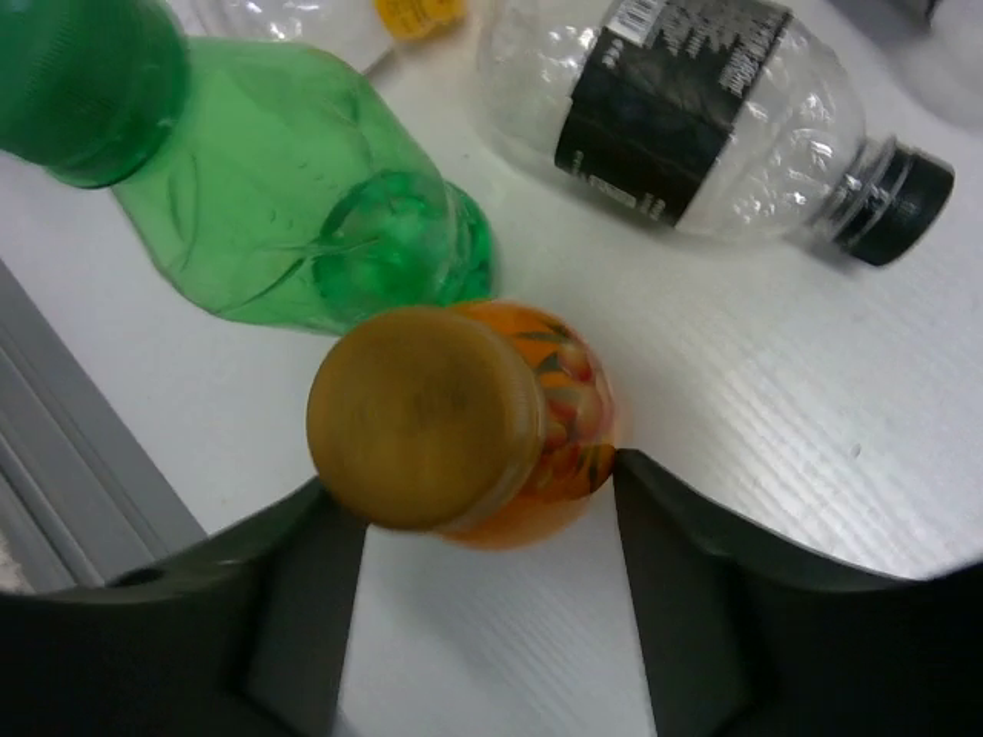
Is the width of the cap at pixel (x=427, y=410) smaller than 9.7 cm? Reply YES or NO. YES
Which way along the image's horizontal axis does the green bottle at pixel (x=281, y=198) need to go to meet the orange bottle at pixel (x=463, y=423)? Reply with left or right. right
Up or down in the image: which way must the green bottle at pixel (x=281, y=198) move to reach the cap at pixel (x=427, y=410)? down
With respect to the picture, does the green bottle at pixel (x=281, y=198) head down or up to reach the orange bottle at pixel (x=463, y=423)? down
